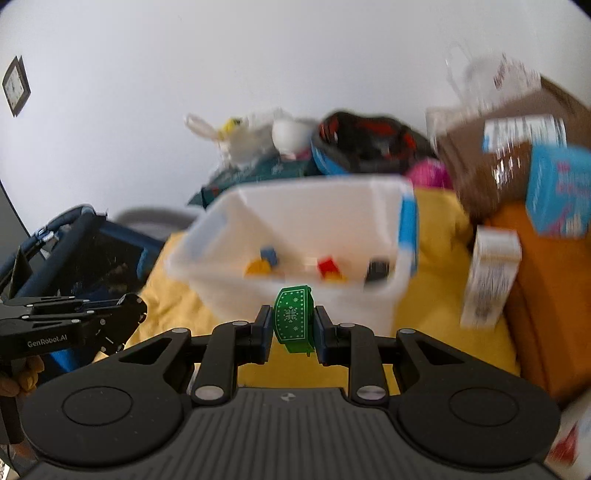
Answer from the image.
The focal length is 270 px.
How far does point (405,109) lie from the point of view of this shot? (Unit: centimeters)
Approximately 53.9 cm
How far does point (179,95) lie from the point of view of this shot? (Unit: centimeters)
Approximately 64.4 cm
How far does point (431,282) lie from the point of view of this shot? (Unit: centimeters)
Approximately 33.6 cm
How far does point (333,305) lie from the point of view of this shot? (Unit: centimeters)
Approximately 23.2 cm
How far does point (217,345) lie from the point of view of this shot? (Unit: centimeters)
Approximately 7.9 cm
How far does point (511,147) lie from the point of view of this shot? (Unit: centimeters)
Approximately 24.6 cm
